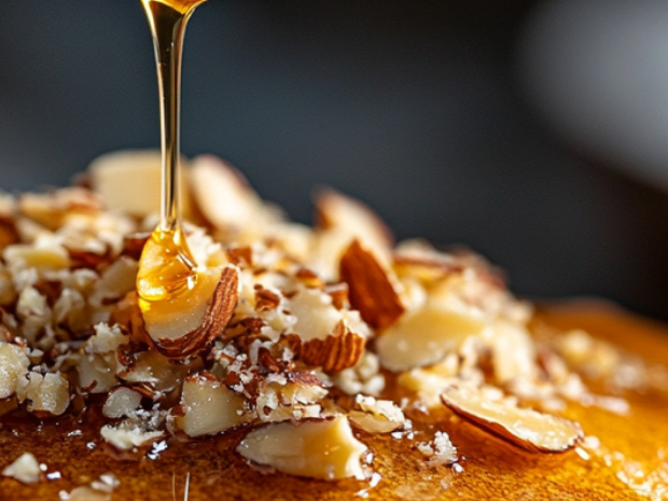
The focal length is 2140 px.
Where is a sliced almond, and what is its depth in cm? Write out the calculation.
Position in the image: (513, 421)
Edges: (442, 394), (576, 443)
Size in the image = √((576 − 442)² + (443 − 394)²) = 143 px
Real size ≈ 1.4 cm
Depth = focal length × real size ÷ size in the image = 2140 × 1.4 ÷ 143 = 21.0 cm
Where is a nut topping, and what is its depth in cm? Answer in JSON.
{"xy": [157, 326], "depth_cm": 20.2}
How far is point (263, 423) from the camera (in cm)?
19.8
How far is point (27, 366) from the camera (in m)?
0.205
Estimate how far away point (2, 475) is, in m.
0.195
